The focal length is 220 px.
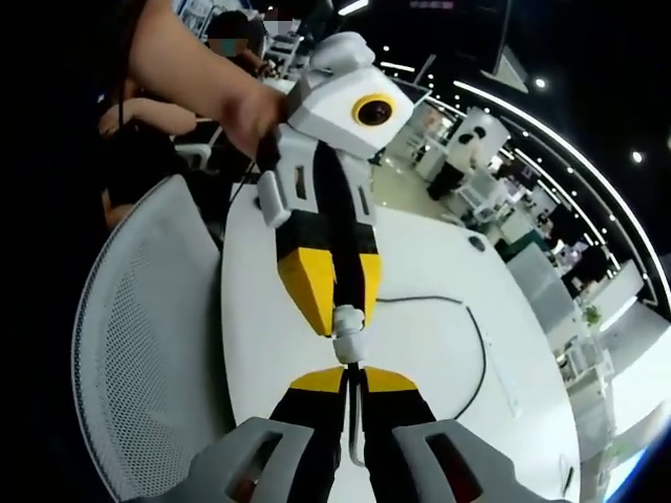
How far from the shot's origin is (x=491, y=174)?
236.5 cm

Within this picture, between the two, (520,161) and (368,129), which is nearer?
(368,129)

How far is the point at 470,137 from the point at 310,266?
3899 mm

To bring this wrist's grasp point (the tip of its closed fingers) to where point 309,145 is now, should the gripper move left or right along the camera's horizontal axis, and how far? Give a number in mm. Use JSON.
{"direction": "left", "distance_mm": 27}

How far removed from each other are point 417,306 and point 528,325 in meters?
0.68

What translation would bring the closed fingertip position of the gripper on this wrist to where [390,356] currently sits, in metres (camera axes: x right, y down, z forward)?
(0.074, 0.102, 0.224)

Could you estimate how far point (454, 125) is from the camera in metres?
4.31

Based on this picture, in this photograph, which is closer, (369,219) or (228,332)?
(369,219)

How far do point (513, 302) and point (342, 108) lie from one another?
96.3 centimetres

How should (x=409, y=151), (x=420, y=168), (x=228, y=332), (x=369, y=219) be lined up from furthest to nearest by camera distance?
(x=409, y=151)
(x=420, y=168)
(x=228, y=332)
(x=369, y=219)

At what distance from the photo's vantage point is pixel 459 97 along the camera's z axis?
13.079ft

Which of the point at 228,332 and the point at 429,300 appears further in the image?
the point at 429,300

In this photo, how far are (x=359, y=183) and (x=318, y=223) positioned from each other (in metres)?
0.06

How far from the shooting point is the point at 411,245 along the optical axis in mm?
613

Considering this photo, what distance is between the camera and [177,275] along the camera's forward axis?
0.730 ft

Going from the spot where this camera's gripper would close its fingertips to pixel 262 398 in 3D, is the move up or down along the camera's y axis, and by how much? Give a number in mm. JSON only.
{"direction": "down", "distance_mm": 113}

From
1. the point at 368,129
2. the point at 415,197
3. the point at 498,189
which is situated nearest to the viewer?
the point at 368,129

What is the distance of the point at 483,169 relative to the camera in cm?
244.7

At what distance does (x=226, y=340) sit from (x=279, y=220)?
0.23m

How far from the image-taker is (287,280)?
0.384 feet

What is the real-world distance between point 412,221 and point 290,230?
26.48 inches

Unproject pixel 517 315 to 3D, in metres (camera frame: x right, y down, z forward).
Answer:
(0.678, 0.217, 0.662)

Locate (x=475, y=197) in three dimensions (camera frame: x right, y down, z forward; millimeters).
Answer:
(1753, -853, 2538)

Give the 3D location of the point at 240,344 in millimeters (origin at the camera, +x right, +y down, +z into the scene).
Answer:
(-142, 114, 264)

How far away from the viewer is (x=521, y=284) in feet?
2.83

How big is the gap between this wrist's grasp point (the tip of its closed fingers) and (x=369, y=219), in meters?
0.10

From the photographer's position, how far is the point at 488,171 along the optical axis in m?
2.38
